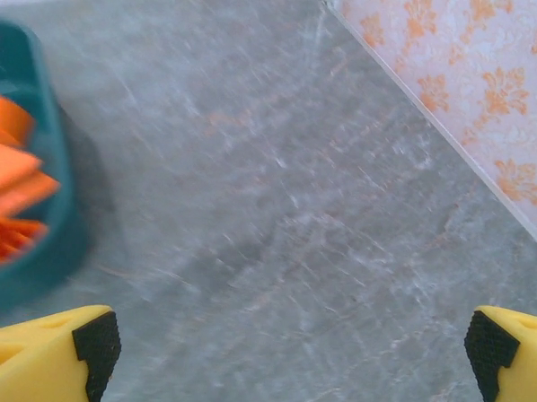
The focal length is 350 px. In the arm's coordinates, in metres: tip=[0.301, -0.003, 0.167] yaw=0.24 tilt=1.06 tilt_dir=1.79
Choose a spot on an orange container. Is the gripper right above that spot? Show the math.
Orange container: at (16, 122)
Where the gripper would land: (281, 383)
Gap right in the picture ≈ -0.225 m
Gap up in the picture ≈ 0.187 m
Picture right, in the arm's axes = (cos(yaw), sin(yaw)) = (cos(0.24), sin(0.24)) = (0.971, 0.238)
Picture up, in the arm's axes = (-sin(yaw), cos(yaw)) = (-0.238, 0.971)
Move = gap right · picture right + gap up · picture up = -0.225 · (0.971, 0.238) + 0.187 · (-0.238, 0.971) = (-0.263, 0.128) m
Target = tip + move = (0.301, -0.003) + (-0.263, 0.128) = (0.038, 0.125) m
Length of the move = √((-0.263)² + 0.128²) = 0.292 m
Lined up (within 0.02 m)? 0.292 ≥ 0.02, so no
